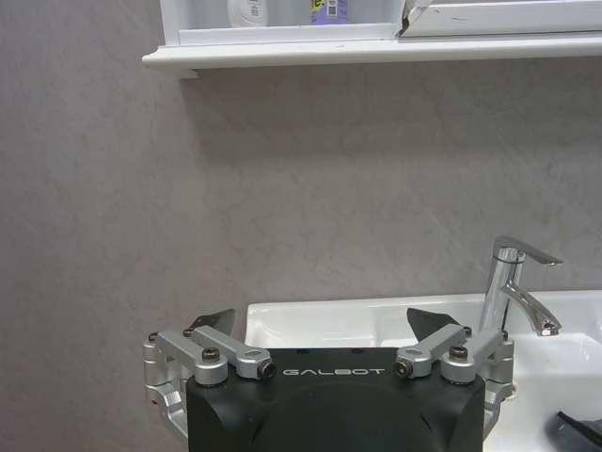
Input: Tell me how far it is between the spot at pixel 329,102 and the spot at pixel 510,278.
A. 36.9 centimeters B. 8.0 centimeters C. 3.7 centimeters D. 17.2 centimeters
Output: A
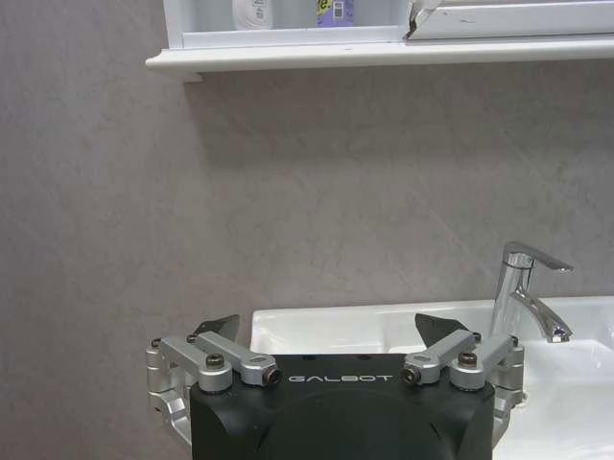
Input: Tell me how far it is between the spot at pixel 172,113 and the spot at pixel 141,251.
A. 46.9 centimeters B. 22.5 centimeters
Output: B
